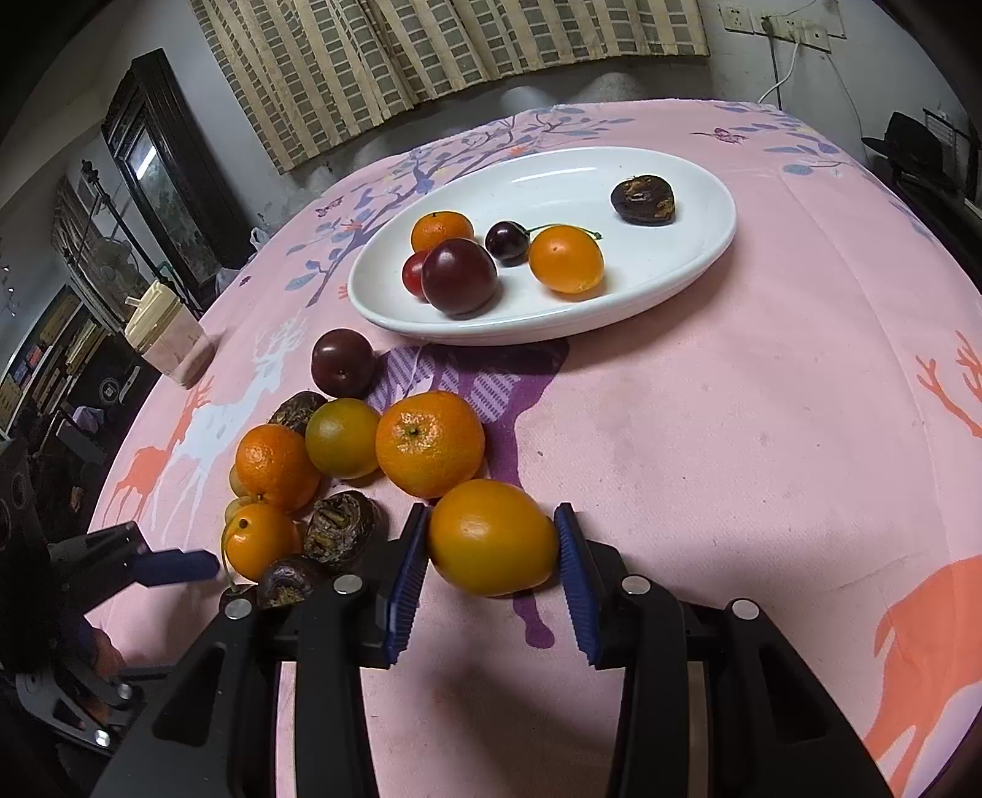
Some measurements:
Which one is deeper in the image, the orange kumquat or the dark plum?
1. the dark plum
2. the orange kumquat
1
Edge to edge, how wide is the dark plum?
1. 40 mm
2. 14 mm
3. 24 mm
1
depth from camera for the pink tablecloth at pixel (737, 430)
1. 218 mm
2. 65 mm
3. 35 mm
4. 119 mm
4
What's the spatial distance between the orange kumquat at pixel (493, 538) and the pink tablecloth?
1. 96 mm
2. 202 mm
1
